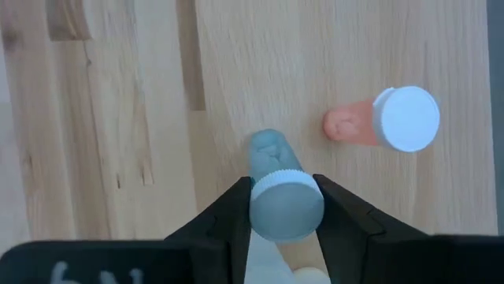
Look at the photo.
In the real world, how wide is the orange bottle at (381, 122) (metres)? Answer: 0.02
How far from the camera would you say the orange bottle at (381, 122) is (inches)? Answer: 4
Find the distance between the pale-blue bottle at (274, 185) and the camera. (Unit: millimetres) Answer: 83
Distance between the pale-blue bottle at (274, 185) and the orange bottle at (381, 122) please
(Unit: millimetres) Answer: 51
